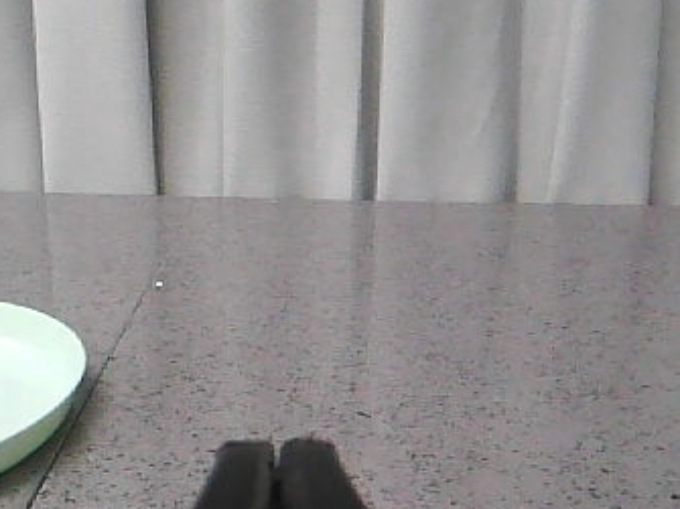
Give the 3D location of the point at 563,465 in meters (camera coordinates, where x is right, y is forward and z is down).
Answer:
(0.088, 0.404, 0.084)

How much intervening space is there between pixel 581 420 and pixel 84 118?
475mm

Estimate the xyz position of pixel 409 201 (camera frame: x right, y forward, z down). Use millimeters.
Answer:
(54, 791, -41)

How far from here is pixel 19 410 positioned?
42.6cm

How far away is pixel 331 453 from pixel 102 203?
67.1cm

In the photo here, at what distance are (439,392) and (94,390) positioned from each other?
0.159 metres

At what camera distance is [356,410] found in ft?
1.454

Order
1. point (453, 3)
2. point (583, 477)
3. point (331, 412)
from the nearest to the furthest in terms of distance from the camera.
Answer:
point (583, 477), point (331, 412), point (453, 3)

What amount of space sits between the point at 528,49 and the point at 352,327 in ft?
1.129

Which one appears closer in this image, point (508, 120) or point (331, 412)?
point (331, 412)

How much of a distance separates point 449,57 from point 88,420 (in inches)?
17.60

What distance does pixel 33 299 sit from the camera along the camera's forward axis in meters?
0.564

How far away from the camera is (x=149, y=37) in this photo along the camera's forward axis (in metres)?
0.752

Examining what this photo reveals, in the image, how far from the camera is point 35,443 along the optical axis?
1.279ft

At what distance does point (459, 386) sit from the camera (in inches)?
18.54

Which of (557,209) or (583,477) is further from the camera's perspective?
(557,209)

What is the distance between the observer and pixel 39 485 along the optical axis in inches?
14.90

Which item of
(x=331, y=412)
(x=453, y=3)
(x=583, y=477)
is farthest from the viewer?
(x=453, y=3)

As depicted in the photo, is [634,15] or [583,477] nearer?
[583,477]

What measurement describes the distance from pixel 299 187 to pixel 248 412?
0.375 m

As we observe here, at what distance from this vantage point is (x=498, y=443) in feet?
1.378

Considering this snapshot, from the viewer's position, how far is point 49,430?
15.67 inches

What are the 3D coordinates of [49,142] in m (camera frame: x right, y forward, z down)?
(-0.227, 0.772, -0.088)
